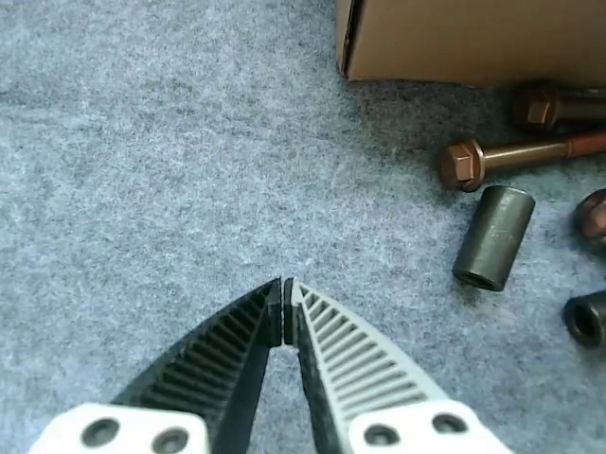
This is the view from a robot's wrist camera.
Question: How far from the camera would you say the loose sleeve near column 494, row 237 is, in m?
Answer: approximately 0.138 m

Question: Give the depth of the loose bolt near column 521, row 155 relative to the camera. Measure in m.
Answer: approximately 0.148 m

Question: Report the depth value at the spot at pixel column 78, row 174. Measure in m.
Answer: approximately 0.151 m

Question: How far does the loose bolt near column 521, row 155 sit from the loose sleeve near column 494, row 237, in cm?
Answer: approximately 3.3 cm

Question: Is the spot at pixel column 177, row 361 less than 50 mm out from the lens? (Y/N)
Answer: N

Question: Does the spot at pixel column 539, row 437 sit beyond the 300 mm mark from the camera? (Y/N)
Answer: N

